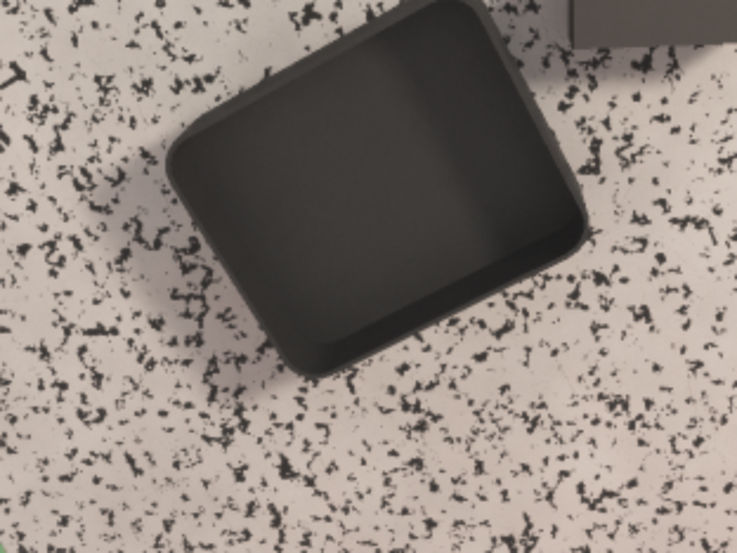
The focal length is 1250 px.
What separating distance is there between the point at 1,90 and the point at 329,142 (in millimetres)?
124

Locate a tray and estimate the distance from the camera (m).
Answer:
[381,183], 0.474 m

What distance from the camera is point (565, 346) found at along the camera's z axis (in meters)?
0.493

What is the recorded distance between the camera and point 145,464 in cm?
52.6

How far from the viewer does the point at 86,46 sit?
469mm

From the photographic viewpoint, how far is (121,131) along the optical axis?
0.478 m

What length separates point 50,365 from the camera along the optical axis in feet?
1.686

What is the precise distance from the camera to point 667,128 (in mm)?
461

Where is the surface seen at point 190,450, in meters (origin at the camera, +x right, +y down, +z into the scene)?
(-0.074, 0.072, 0.522)

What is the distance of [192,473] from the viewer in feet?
1.724

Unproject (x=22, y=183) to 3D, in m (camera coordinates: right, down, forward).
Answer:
(-0.133, -0.036, 0.489)

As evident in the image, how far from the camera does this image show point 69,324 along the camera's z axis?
507mm
